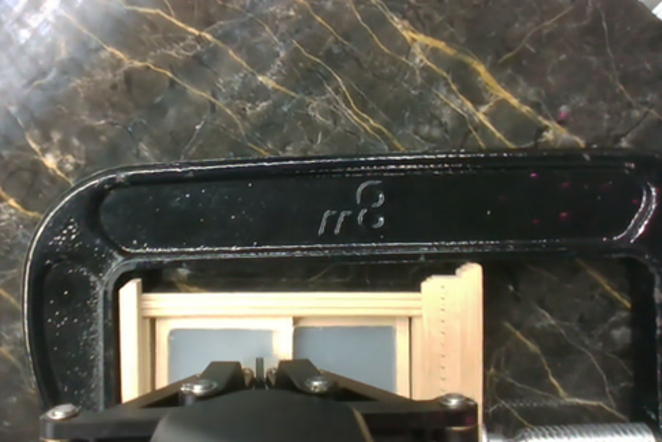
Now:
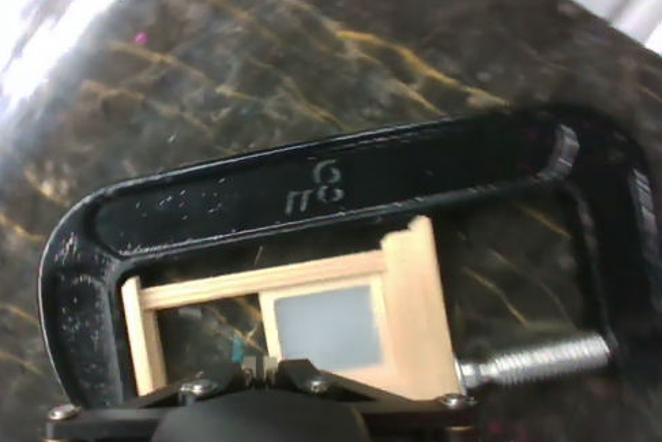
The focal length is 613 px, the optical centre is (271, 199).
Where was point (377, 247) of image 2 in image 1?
[416, 289]
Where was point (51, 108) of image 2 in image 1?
[65, 71]
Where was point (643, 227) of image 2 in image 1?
out of view
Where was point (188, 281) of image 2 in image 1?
[196, 293]
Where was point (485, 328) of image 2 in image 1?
[518, 393]
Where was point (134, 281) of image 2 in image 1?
[135, 283]
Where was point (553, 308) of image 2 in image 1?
[598, 384]
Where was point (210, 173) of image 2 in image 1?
[237, 175]
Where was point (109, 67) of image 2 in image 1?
[137, 34]
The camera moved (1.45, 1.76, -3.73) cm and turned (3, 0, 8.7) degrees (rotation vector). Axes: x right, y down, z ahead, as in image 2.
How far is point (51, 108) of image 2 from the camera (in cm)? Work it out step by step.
Match in image 1: (65, 71)
Lens distortion: small
Corrected for the turn = (65, 71) rotated by (-3, 0, -8.7) degrees = (52, 136)
Parallax in y = 136 − 108 = 28 px
Pixels from centre = 136 − 199 = -63 px
Depth = (focal length × move down − pixels from centre × move ahead) ÷ parallax = (613 × 1.76 − (-63) × (-3.73)) ÷ 28 = (1078.88 − 234.99) ÷ 28 = 843.89 ÷ 28 = 30.1 cm
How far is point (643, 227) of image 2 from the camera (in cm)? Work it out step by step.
Match in image 1: out of view, so can't triangulate
Estimated depth ≈ 28.0 cm
